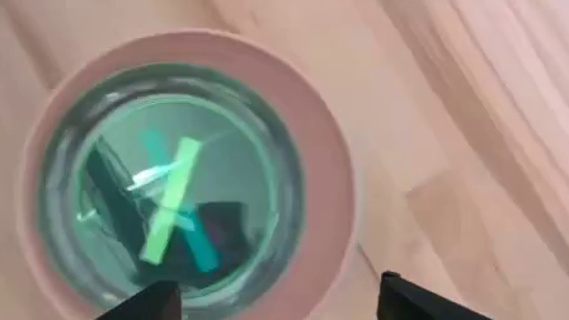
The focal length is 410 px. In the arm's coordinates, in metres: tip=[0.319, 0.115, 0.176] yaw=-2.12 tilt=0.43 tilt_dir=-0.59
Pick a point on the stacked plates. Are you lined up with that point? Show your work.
Stacked plates: at (188, 196)
Spot straight below the gripper: (259, 266)
Offset right in the image: about -0.044 m
Offset up in the image: about 0.042 m
Image right, in the arm's axes = (cos(yaw), sin(yaw)) = (cos(-2.12), sin(-2.12)) = (-0.522, -0.853)
Image up, in the arm's axes = (-sin(yaw), cos(yaw)) = (0.853, -0.522)
Move = offset right * image right + offset up * image up = -0.044 * (-0.522, -0.853) + 0.042 * (0.853, -0.522) = (0.059, 0.016) m
New position = tip + move = (0.319, 0.115) + (0.059, 0.016) = (0.378, 0.131) m
Distance to move = sqrt(0.059^2 + 0.016^2) = 0.061 m
Lined up (within 0.02 m)? 0.061 >= 0.02, so no
